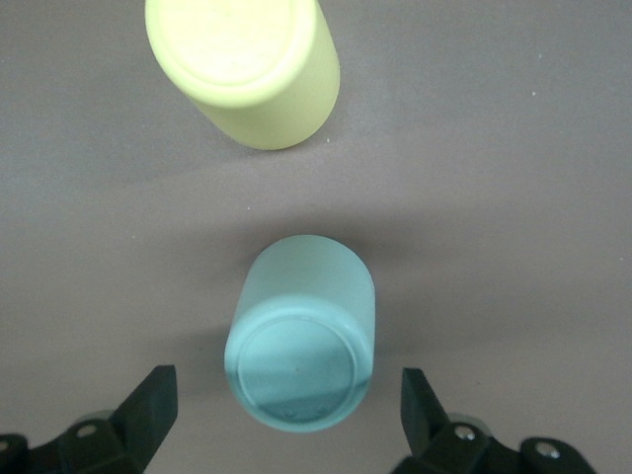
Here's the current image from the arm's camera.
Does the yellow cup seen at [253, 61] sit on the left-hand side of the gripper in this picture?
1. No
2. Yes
2
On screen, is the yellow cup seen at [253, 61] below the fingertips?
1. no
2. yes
1
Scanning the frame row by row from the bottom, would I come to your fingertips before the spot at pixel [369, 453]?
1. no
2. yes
1
